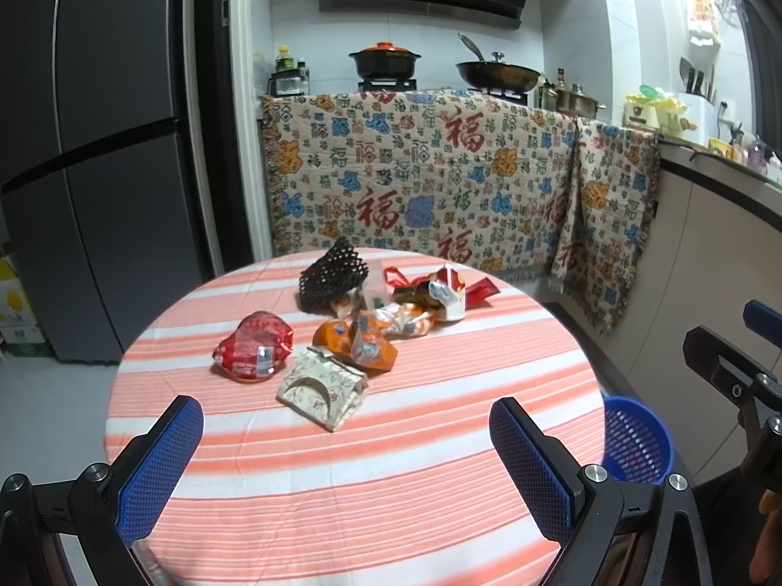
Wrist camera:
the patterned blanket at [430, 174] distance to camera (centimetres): 89
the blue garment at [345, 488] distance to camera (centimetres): Not in the image
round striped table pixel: [348, 489]
